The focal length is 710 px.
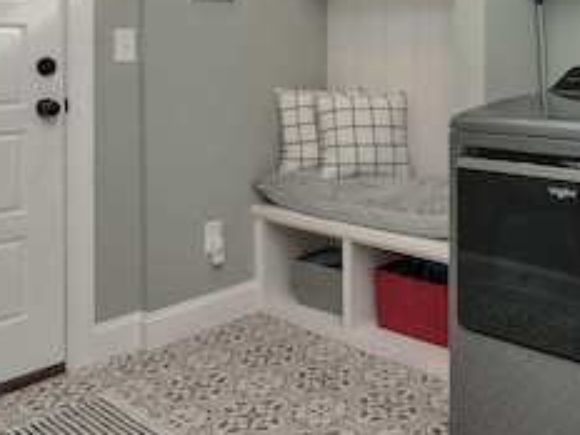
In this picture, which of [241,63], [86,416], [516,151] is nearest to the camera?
[516,151]

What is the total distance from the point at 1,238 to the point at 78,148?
36 cm

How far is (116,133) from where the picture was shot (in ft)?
9.06

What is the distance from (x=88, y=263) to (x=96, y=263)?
0.10ft

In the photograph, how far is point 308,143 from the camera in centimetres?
313

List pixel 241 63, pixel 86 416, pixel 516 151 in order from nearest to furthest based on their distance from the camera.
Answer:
pixel 516 151 → pixel 86 416 → pixel 241 63

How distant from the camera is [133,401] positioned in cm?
256

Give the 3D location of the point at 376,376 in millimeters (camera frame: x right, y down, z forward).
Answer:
(316, 529, 2559)

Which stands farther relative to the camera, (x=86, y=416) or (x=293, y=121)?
(x=293, y=121)

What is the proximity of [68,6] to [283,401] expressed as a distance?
1494mm

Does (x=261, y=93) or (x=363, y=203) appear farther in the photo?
(x=261, y=93)

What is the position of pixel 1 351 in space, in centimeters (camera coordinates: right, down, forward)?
(-88, 40, 267)

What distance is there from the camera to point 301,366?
8.79ft

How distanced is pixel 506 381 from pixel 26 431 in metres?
1.45

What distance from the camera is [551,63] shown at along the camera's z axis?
232cm

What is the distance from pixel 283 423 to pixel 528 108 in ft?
3.96

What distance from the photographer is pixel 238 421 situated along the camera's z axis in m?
2.35

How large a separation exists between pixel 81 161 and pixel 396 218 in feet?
3.64

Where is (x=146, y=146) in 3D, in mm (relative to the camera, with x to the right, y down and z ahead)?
(-507, -284, 2833)

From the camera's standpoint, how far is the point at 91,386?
2.69 meters

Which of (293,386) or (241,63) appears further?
(241,63)

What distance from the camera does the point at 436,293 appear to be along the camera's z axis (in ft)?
8.36

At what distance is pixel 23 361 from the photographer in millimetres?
2718
